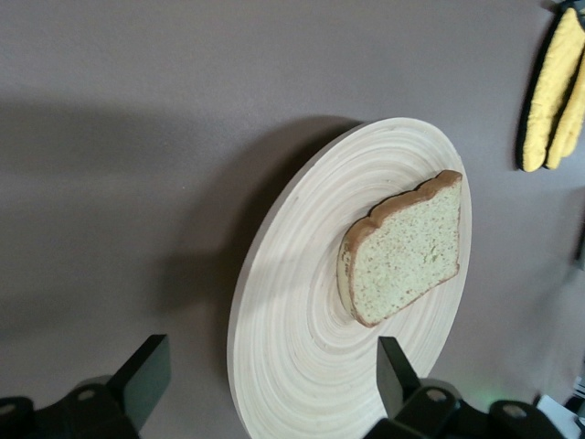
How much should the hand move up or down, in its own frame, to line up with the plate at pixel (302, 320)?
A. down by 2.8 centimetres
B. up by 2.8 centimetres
A

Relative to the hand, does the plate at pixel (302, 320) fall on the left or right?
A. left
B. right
B

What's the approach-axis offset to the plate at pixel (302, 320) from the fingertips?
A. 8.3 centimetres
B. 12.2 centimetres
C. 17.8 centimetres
B

